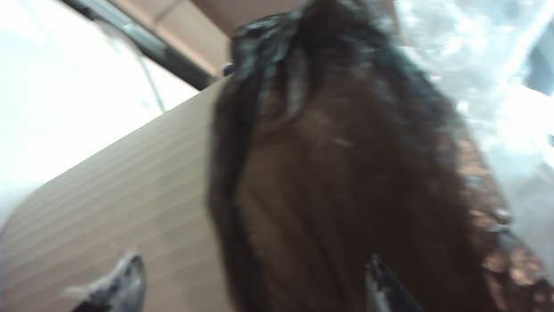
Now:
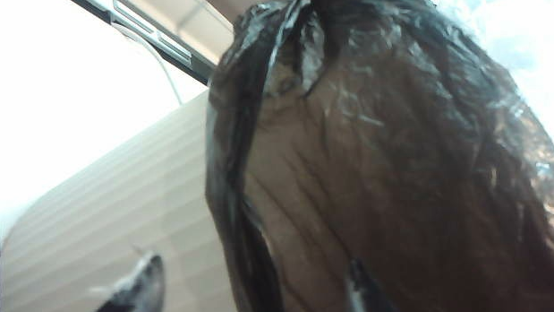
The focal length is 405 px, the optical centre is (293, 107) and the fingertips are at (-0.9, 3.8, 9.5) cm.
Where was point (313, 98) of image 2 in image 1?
[298, 124]
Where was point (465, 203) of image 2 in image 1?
[413, 208]
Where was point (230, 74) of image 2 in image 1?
[230, 103]
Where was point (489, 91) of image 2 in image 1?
[434, 119]
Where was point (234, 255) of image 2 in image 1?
[226, 255]
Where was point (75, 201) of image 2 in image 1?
[72, 198]
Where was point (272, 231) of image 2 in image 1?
[260, 231]
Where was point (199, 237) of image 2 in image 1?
[190, 235]
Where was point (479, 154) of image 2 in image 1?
[424, 169]
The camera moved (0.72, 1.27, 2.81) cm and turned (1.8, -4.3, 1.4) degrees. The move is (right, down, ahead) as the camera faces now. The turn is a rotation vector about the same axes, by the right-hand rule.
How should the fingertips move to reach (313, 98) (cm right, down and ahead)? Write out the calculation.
In image 1: (298, 124)
Lens distortion: small
With the camera's turn undone = (298, 124) rotated by (-1.8, 4.3, -1.4) degrees = (329, 136)
Shift in y = 136 - 98 = 38 px
Pixels from centre = 136 - 107 = 29 px
Depth = (focal length · move down - pixels from centre · move ahead) / shift = (405 · 1.27 - 29 · 2.81) / 38 = (514.35 - 81.49) / 38 = 432.86 / 38 = 11.4 cm
Right of the camera = (x - centre x) · depth / focal length = (313 - 293) · 11.4 / 405 = 0.6 cm
Down from the camera = (y - centre y) · depth / focal length = (98 - 107) · 11.4 / 405 = -0.3 cm
From the fingertips = (right, down, depth) - fingertips = (0.6, -0.3, 11.4) - (-0.9, 3.8, 9.5) = (1.5, -4.1, 1.9) cm
Between the fingers? no
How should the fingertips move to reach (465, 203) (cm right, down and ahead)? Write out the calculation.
In image 1: (413, 208)
Lens distortion: small
With the camera's turn undone = (413, 208) rotated by (-1.8, 4.3, -1.4) degrees = (451, 221)
Shift in y = 221 - 203 = 18 px
Pixels from centre = 221 - 107 = 114 px
Depth = (focal length · move down - pixels from centre · move ahead) / shift = (405 · 1.27 - 114 · 2.81) / 18 = (514.35 - 320.34) / 18 = 194.01 / 18 = 10.8 cm
Right of the camera = (x - centre x) · depth / focal length = (465 - 293) · 10.8 / 405 = 4.6 cm
Down from the camera = (y - centre y) · depth / focal length = (203 - 107) · 10.8 / 405 = 2.6 cm
From the fingertips = (right, down, depth) - fingertips = (4.6, 2.6, 10.8) - (-0.9, 3.8, 9.5) = (5.5, -1.2, 1.3) cm
Between the fingers? no
